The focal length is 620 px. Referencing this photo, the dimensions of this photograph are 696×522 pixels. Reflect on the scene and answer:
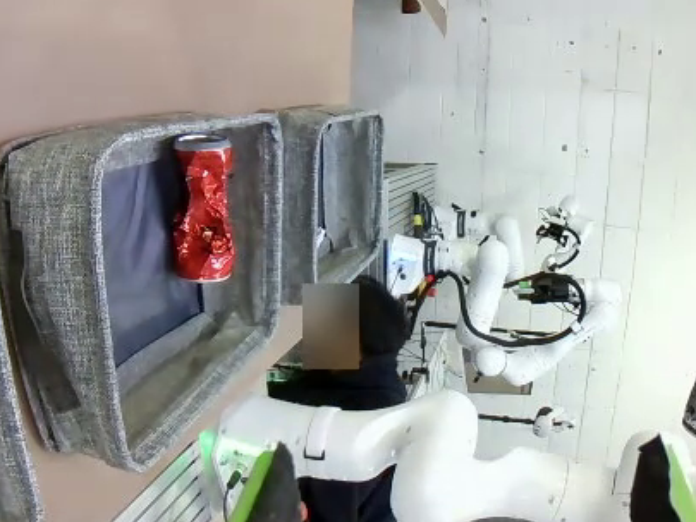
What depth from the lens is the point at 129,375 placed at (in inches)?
19.54

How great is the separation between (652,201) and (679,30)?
1.001 metres

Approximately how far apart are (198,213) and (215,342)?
128mm

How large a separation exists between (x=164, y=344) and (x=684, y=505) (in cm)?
50.4

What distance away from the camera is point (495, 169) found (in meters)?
3.427

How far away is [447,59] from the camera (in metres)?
3.402

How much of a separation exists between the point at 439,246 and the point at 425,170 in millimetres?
674

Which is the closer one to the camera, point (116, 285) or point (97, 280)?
point (97, 280)

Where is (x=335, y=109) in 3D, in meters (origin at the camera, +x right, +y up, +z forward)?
(-0.019, 0.209, 0.843)

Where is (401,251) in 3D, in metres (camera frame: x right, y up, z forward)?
(0.171, 0.031, 2.007)

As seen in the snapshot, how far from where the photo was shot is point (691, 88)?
2.994 m

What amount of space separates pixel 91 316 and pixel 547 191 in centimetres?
330.1

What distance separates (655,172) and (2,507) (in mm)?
3480

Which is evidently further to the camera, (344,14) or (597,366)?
(597,366)

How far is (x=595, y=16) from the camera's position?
121.99 inches

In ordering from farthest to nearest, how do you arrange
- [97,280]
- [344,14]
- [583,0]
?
[583,0] > [344,14] > [97,280]

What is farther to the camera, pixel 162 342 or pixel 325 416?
pixel 325 416

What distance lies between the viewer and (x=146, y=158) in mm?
502

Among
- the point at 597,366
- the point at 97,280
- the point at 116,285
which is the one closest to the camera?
the point at 97,280

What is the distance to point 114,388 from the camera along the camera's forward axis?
35.7 centimetres

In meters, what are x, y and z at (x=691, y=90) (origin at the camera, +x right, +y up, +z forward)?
(1.865, 0.980, 2.997)

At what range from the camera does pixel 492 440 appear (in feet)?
11.726

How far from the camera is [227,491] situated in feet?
3.050
